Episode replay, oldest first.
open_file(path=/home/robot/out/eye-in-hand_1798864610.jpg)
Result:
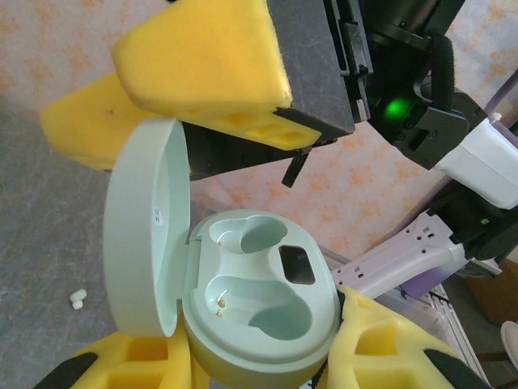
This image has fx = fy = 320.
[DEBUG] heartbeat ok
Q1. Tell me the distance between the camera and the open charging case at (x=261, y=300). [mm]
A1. 81

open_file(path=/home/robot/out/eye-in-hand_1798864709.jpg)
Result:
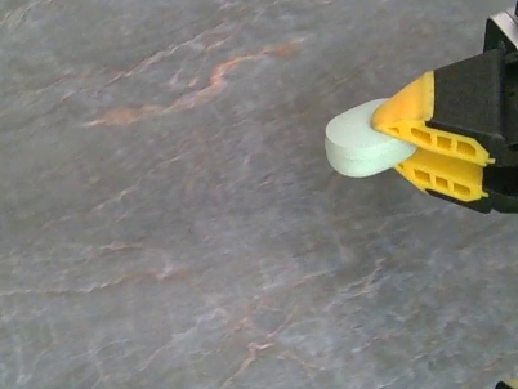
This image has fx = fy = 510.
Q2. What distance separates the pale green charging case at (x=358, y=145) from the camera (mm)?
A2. 293

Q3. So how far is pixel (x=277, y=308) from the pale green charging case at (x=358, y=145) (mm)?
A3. 106

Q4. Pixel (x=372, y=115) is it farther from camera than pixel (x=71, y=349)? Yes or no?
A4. yes

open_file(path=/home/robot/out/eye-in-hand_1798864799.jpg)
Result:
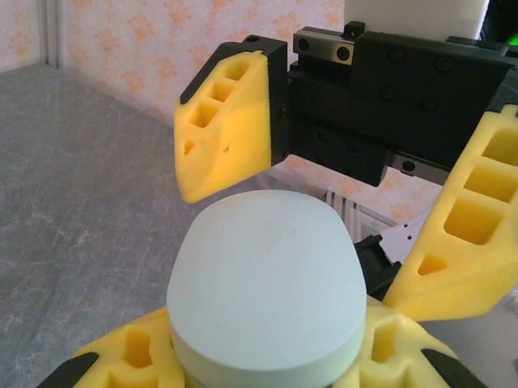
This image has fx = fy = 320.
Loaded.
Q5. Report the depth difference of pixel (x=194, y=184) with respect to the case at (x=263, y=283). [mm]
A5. 61

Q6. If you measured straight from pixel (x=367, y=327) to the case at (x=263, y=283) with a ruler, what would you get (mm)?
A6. 26

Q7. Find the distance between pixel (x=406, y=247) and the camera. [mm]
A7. 414

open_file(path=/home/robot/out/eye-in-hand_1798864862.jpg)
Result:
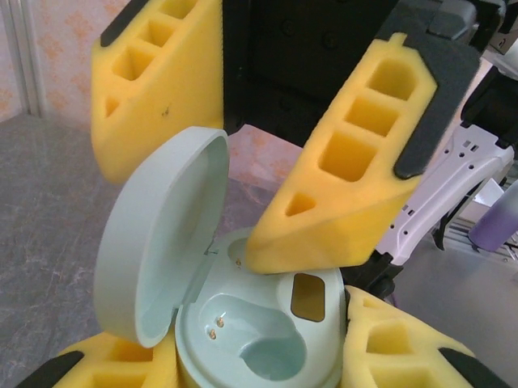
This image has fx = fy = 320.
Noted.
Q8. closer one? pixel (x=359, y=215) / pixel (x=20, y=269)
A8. pixel (x=359, y=215)

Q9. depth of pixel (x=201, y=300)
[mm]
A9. 74

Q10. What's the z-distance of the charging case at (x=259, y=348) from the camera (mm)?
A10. 72

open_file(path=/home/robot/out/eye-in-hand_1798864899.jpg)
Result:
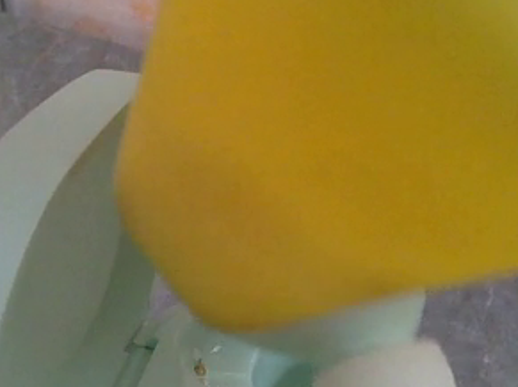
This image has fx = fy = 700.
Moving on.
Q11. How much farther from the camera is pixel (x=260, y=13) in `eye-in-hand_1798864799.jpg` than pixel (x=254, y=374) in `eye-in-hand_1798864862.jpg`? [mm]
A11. 538

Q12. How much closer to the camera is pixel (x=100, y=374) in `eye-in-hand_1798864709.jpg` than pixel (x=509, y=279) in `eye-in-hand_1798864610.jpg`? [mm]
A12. 2041

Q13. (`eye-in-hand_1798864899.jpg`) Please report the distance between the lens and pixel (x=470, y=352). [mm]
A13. 485

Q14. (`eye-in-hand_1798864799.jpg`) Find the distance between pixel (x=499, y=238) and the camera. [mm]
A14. 77

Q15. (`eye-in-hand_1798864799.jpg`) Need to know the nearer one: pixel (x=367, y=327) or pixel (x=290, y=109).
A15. pixel (x=367, y=327)

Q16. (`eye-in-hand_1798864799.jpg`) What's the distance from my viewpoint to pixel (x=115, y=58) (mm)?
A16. 722

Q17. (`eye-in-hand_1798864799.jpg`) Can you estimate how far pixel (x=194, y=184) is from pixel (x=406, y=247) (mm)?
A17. 376

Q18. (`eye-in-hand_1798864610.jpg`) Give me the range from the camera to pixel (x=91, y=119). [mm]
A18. 116

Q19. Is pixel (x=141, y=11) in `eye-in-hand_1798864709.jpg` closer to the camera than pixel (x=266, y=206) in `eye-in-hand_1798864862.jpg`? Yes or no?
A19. yes

